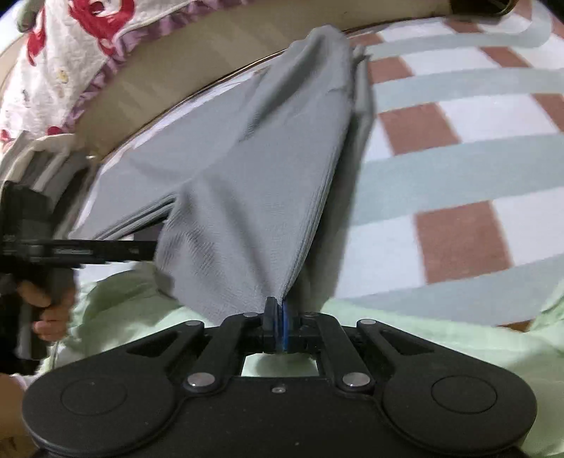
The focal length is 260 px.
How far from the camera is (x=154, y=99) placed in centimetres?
52.6

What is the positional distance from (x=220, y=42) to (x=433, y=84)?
0.416 metres

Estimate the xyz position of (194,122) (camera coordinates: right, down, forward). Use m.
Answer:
(-0.149, -0.210, 0.409)

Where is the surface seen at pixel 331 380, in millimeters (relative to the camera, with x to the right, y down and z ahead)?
(13, 34, 57)

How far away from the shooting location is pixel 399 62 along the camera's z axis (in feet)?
0.895

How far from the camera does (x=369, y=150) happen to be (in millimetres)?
230

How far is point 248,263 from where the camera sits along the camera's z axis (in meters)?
0.173

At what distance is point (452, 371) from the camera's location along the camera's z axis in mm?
52

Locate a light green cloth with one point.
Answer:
(490, 347)

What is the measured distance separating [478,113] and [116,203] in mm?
579

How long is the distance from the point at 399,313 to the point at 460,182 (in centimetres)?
12.1

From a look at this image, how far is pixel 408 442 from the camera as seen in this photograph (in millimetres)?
36

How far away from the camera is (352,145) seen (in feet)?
0.790

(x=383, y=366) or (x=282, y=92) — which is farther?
(x=282, y=92)

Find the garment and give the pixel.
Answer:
(254,183)

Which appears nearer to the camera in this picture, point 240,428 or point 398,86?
point 240,428

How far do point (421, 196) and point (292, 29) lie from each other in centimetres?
43.4

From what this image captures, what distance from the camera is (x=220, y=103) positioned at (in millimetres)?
397

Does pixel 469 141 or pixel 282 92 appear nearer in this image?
pixel 469 141
